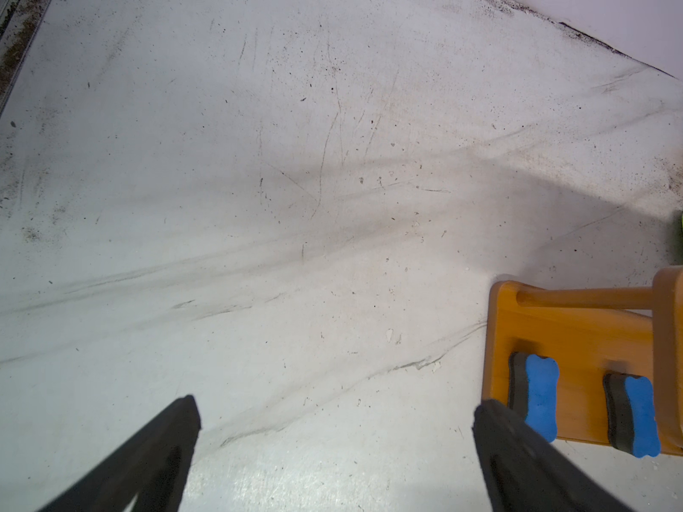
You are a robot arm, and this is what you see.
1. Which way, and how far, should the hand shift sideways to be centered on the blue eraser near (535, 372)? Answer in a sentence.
Compared with the fingertips, the blue eraser near (535, 372) sits off to the side by 18.1 cm to the right.
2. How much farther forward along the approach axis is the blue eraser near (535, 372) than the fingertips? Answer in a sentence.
Only counting the approach direction, the blue eraser near (535, 372) is forward of the fingertip plane by 12.7 cm.
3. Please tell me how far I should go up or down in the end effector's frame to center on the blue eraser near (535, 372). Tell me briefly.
The gripper should go 12.4 cm down.
